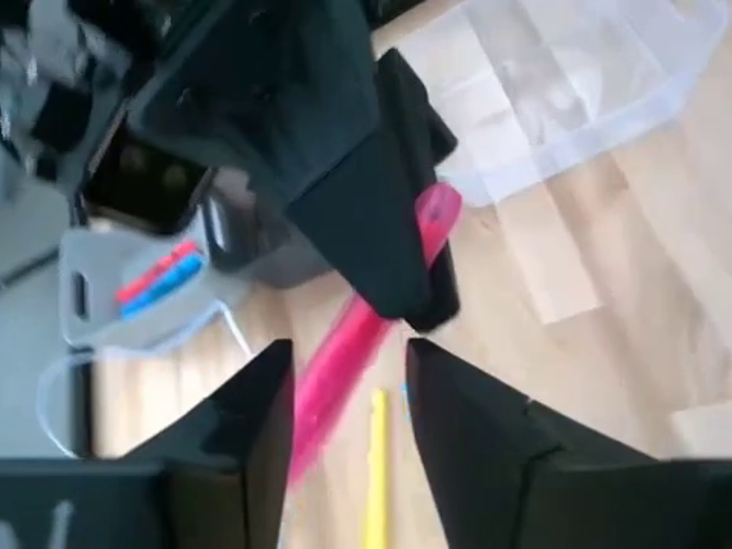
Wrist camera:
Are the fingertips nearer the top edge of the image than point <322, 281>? No.
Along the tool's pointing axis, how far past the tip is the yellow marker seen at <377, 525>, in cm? About 19.1 centimeters, forward only.
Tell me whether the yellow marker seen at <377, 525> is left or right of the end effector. Right, as far as I can tell.
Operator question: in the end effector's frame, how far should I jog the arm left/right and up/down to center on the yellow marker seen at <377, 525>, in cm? It's 4.1 centimeters to the right and 24.9 centimeters down in the gripper's frame.
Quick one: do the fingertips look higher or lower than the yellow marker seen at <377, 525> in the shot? The fingertips are higher in the shot.
